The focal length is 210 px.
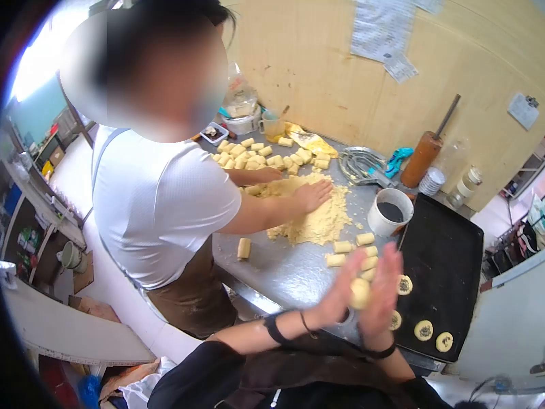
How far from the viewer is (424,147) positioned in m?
0.645

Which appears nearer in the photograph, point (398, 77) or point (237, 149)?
point (398, 77)

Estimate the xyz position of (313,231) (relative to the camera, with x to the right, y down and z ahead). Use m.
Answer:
(0.141, 0.092, 0.712)

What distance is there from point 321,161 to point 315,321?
0.710m

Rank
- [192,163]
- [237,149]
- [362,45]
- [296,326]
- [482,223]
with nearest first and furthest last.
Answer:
[192,163]
[296,326]
[362,45]
[237,149]
[482,223]

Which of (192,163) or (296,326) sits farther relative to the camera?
(296,326)

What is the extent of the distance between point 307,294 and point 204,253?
348 mm

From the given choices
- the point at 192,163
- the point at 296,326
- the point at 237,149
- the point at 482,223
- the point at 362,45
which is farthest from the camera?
the point at 482,223

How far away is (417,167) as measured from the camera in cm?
72.2

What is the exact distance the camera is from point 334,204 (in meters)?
0.749

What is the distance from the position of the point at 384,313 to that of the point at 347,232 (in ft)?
1.678

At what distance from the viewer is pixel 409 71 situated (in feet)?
1.721

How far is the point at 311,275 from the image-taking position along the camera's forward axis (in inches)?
26.08

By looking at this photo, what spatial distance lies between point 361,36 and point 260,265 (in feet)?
2.969

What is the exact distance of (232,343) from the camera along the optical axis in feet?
1.101

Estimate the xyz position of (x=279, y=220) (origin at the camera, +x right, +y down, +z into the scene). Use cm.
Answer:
(1.7, 3.8, 51.0)

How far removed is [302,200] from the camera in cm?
68.6

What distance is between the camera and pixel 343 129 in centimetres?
93.4

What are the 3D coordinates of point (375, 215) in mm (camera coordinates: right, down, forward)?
(364, 41, 686)

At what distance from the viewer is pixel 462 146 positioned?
51.8 cm

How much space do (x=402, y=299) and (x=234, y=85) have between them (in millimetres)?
1230

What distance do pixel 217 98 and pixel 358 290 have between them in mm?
506

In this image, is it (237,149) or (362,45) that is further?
(237,149)
